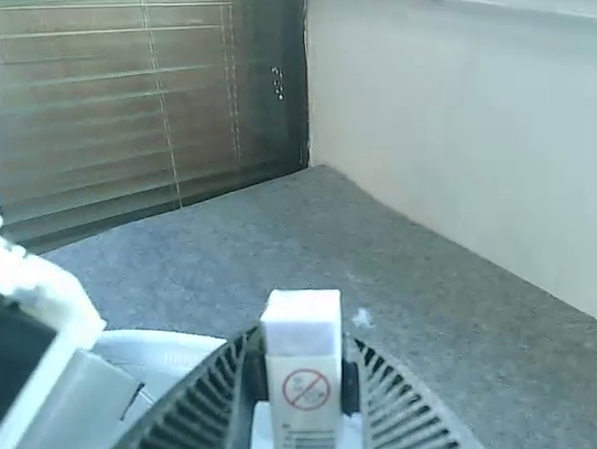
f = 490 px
1. Give me the depth of the small white eraser at pixel (302, 321). In cm, please.
approx. 11.1 centimeters
2. How far should the jaws open to grab the small white eraser at pixel (302, 321), in cm?
approx. 1.8 centimeters
